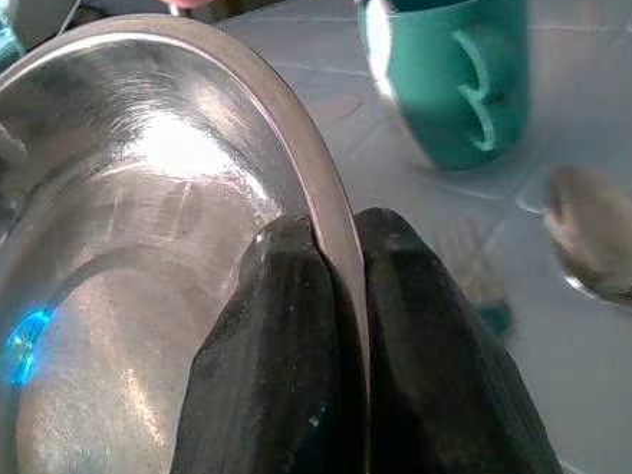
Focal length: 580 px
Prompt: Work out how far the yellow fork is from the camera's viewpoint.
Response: I can't tell, because I don't see any yellow fork.

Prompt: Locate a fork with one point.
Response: <480, 285>

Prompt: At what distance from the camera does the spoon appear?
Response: Its depth is about 0.224 meters.

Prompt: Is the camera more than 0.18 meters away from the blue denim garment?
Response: This image doesn't seem to have a blue denim garment in it.

